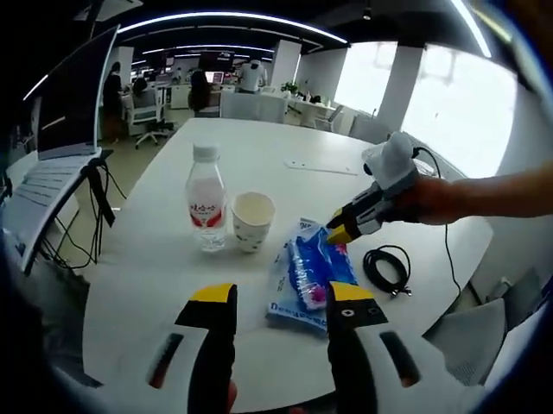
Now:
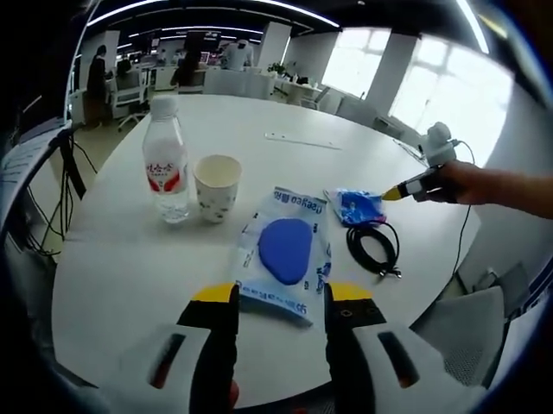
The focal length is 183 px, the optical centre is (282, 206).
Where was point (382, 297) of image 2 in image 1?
[393, 312]
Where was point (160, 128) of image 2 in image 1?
[202, 170]
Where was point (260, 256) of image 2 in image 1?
[291, 281]
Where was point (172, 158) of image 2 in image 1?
[215, 199]
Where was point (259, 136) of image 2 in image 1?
[281, 165]
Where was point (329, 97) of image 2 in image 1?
[343, 116]
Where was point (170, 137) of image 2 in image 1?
[212, 180]
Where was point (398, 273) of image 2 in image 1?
[409, 292]
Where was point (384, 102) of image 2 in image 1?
[395, 117]
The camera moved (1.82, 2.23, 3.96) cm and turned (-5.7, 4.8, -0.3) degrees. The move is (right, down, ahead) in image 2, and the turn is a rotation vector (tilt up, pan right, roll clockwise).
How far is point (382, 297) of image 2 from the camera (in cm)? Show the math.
Same point in image 1: (393, 312)
Lens distortion: too large to triangulate
Depth ≈ 22.8 cm
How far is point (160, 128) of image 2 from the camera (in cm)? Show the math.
Same point in image 1: (202, 170)
Lens distortion: too large to triangulate
Depth ≈ 14.4 cm
